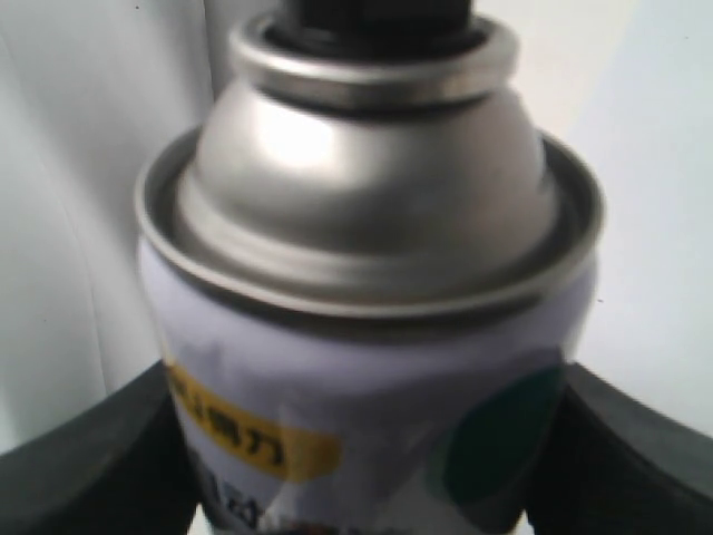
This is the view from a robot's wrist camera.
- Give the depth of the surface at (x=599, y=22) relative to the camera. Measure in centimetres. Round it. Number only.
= 22
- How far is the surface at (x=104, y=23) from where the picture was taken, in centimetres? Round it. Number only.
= 61
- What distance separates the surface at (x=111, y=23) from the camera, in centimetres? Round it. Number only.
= 62
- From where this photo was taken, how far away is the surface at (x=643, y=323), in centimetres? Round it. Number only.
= 19
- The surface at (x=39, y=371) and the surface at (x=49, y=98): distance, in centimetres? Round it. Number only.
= 39
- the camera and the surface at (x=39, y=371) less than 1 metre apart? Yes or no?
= yes
